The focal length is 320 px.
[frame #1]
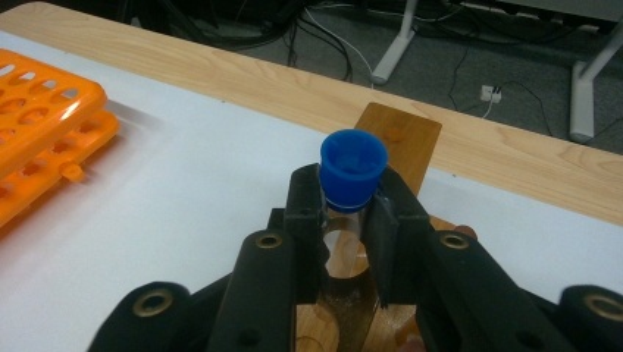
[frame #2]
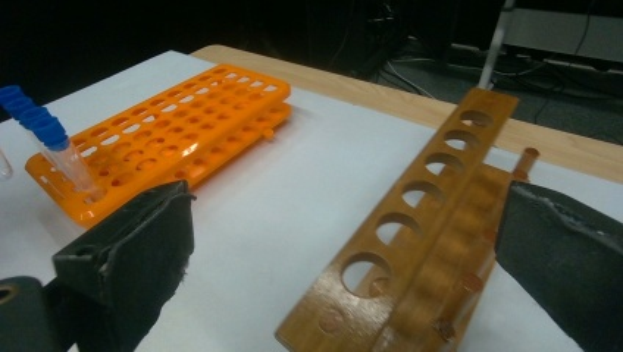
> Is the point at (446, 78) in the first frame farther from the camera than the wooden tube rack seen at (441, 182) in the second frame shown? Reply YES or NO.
YES
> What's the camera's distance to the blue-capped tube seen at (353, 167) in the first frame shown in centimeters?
About 7.0 centimeters
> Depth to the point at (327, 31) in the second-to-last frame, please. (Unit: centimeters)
About 159.5 centimeters
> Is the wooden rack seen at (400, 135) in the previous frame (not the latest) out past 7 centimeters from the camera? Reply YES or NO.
YES
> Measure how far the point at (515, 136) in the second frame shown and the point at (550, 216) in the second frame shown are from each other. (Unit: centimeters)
About 35.7 centimeters
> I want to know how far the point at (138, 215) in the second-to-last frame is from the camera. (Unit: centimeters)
About 21.2 centimeters
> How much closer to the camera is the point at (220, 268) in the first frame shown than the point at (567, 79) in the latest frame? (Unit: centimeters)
143.4 centimeters
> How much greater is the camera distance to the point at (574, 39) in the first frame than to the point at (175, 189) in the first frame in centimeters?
About 130.8 centimeters
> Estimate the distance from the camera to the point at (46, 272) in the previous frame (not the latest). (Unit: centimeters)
About 18.8 centimeters
